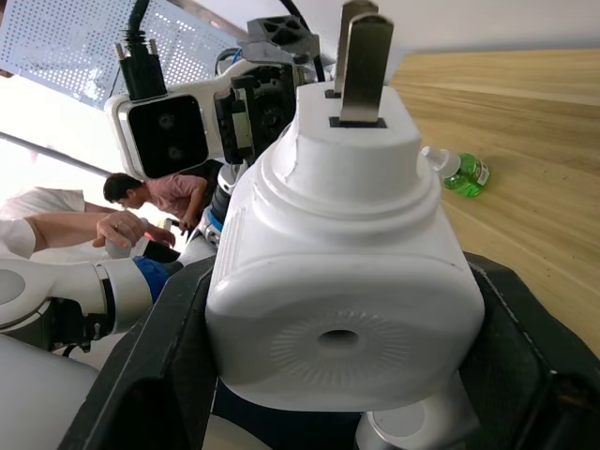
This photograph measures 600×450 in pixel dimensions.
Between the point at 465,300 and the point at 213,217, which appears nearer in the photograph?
the point at 465,300

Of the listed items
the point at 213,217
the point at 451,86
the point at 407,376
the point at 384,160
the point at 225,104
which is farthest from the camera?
the point at 451,86

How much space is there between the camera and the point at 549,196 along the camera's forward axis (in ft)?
1.22

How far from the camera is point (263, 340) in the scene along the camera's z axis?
0.238 ft

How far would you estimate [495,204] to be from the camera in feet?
1.39

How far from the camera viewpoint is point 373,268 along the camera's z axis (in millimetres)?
63

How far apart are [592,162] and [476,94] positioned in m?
0.22

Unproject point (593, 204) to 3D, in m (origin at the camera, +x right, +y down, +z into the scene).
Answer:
(0.270, -0.019, 0.333)

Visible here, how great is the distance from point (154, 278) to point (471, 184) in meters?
0.36

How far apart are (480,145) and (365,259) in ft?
1.59

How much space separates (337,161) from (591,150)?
1.344 feet

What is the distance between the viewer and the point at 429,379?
0.08 metres

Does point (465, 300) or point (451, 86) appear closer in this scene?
point (465, 300)

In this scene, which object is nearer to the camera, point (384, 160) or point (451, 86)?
point (384, 160)

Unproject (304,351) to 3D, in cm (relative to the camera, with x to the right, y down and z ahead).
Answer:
(0.1, 2.6, 7.6)

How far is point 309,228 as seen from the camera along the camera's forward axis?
0.07 meters

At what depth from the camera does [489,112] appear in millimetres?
486

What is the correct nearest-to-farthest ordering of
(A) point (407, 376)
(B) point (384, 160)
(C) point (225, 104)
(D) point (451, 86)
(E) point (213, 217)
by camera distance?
(B) point (384, 160)
(A) point (407, 376)
(C) point (225, 104)
(E) point (213, 217)
(D) point (451, 86)

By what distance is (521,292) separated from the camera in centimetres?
7.0

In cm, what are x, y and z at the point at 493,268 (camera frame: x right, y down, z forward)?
(4.1, 0.9, 7.8)

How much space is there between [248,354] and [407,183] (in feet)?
0.15

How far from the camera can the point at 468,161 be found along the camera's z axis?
42.6 cm

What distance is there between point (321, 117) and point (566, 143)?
1.378 feet
